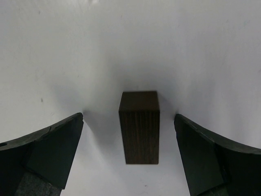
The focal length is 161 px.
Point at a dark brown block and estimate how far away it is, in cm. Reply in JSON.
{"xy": [139, 126], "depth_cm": 11.9}
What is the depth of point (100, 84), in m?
0.14
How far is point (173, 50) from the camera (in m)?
0.12
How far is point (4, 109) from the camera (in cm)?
15.5
